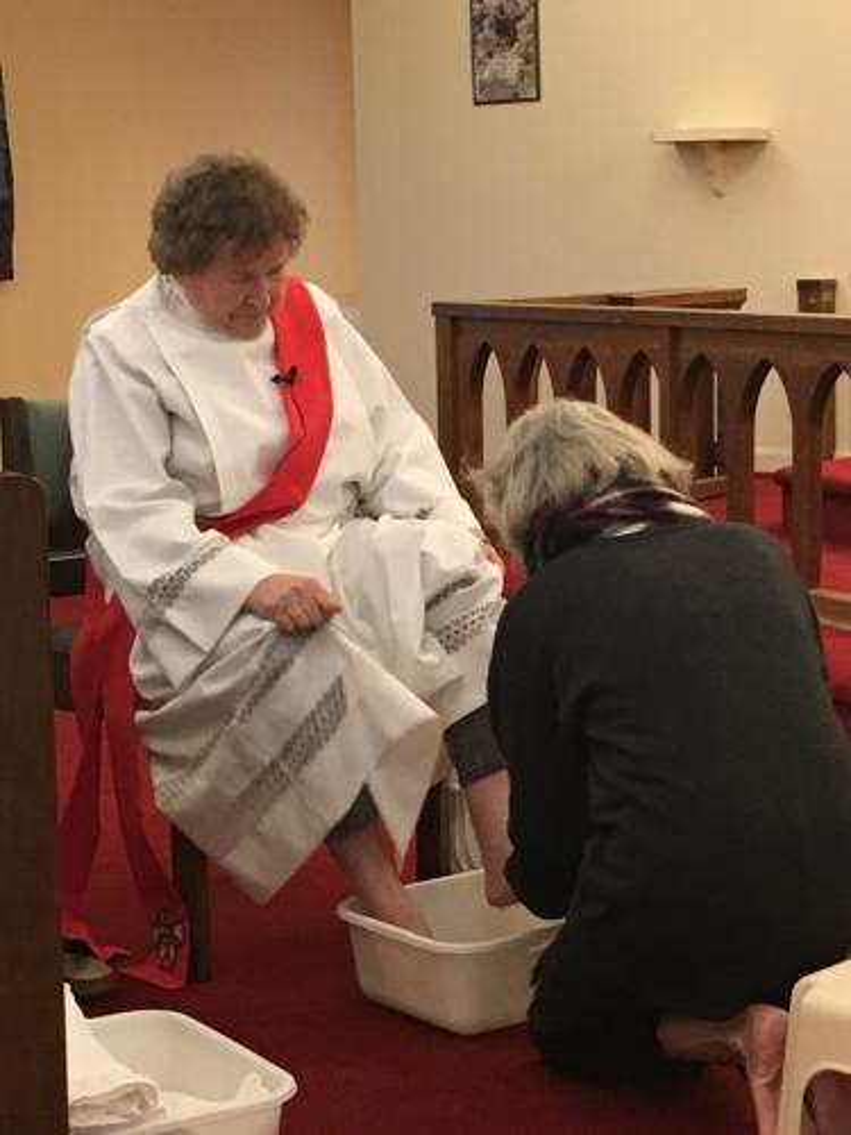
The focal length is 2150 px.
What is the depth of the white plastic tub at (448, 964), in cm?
340.4
